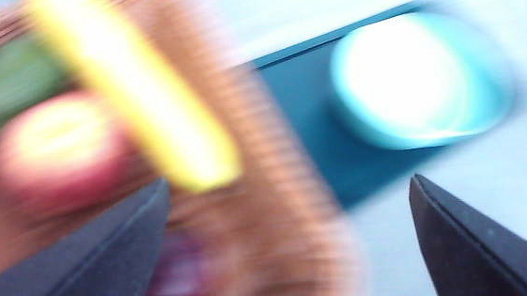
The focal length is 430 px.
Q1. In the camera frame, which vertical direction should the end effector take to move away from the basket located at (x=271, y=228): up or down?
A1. up

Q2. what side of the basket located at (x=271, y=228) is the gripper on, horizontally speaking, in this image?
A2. right

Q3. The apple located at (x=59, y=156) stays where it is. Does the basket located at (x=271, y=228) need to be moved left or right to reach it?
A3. left

